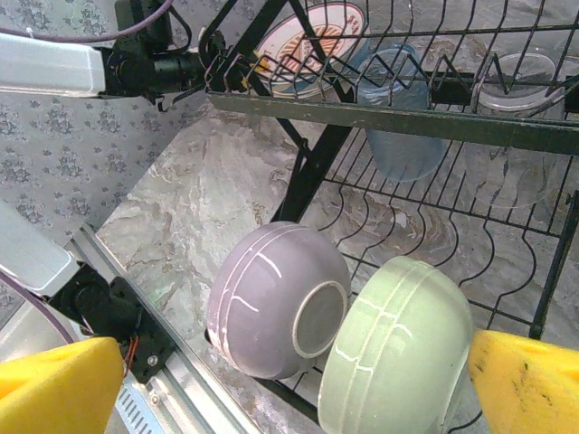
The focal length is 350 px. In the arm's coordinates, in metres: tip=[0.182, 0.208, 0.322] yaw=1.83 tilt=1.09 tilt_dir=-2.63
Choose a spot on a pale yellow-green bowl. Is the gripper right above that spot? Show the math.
Pale yellow-green bowl: at (394, 379)
Spot straight below the gripper: (406, 406)
Gap right in the picture ≈ -0.002 m
Gap up in the picture ≈ 0.014 m
Picture right, in the arm's axes = (cos(yaw), sin(yaw)) = (cos(1.83), sin(1.83)) = (-0.256, 0.967)
Picture up, in the arm's axes = (-sin(yaw), cos(yaw)) = (-0.967, -0.256)
Move = gap right × picture right + gap up × picture up = -0.002 × (-0.256, 0.967) + 0.014 × (-0.967, -0.256) = (-0.013, -0.006) m
New position = tip + move = (0.182, 0.208) + (-0.013, -0.006) = (0.169, 0.202) m
Distance to move = √((-0.013)² + (-0.006)²) = 0.014 m
Lined up (within 0.02 m)? 0.014 < 0.02, so yes
